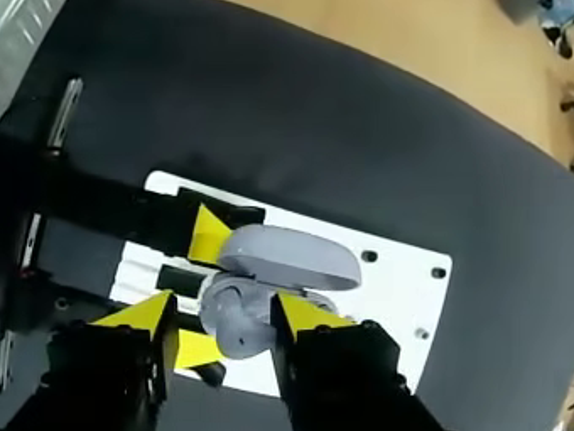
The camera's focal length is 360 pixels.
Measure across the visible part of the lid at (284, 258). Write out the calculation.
Actual span ≈ 4.6 cm
Endpoints: (223, 246), (361, 274)
Apparent span = sqrt((361 - 223)^2 + (274 - 246)^2) = 141 px
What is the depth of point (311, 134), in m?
0.320
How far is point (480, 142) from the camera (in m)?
0.338
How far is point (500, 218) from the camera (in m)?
0.321
